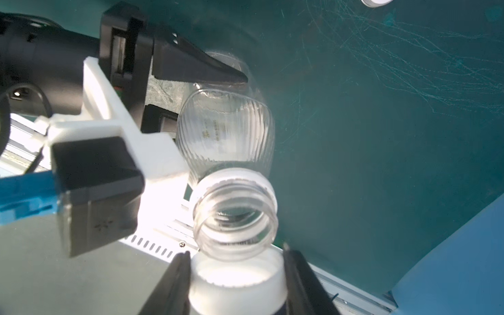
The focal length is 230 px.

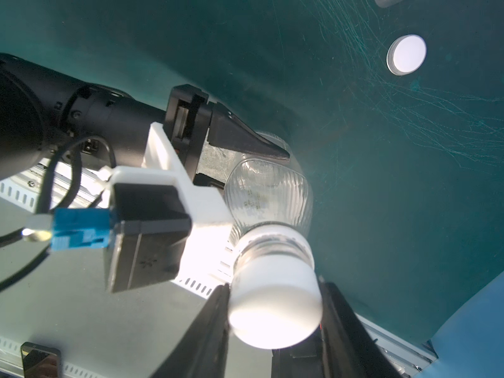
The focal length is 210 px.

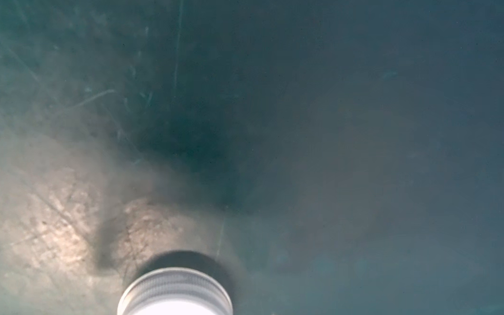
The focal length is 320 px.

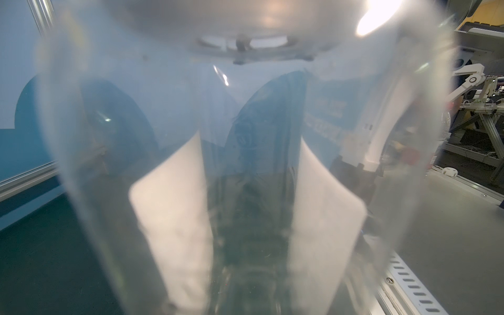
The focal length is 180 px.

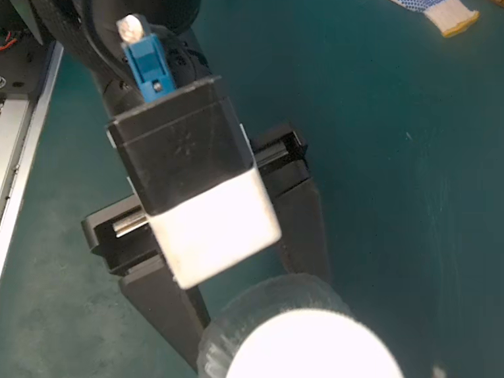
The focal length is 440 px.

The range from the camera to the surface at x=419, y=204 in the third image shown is 4.6 inches.
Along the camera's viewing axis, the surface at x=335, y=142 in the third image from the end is 4.0 inches out.
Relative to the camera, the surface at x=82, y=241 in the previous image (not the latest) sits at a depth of 13.5 inches.
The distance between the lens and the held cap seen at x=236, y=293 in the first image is 3.1 inches.
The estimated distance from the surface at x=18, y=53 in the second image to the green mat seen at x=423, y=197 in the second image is 23.3 inches.
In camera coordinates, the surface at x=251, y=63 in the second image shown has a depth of 10.4 inches.
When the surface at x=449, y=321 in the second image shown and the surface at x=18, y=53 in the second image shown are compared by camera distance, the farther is the surface at x=449, y=321 in the second image shown.
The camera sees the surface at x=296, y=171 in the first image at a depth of 13.6 inches.
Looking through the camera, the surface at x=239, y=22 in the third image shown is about 3.3 inches away.
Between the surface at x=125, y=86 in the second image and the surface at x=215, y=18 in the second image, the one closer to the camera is the surface at x=215, y=18 in the second image.
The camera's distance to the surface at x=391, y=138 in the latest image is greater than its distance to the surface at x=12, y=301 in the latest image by 4.0 inches.
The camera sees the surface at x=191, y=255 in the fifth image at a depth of 4.9 inches.
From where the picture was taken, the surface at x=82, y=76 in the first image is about 5.4 inches away.
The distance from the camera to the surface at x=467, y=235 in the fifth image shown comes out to 16.9 inches.
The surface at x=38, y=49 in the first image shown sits 5.1 inches from the camera.
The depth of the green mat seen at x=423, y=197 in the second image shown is 12.0 inches.
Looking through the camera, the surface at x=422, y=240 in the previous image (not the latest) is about 14.4 inches away.
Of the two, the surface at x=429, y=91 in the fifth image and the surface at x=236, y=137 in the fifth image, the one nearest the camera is the surface at x=236, y=137 in the fifth image.
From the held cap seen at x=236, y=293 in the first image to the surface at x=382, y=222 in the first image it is 15.8 inches.
